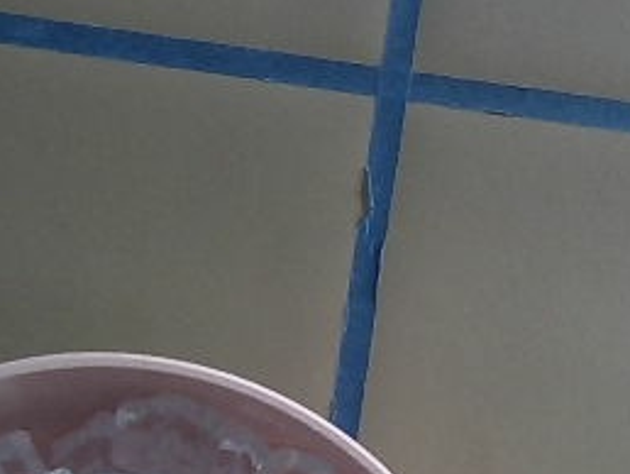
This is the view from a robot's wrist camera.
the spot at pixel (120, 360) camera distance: 28 centimeters
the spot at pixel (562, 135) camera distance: 38 centimeters
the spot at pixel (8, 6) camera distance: 39 centimeters
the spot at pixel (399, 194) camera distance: 38 centimeters
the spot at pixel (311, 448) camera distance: 31 centimeters
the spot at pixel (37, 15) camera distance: 38 centimeters
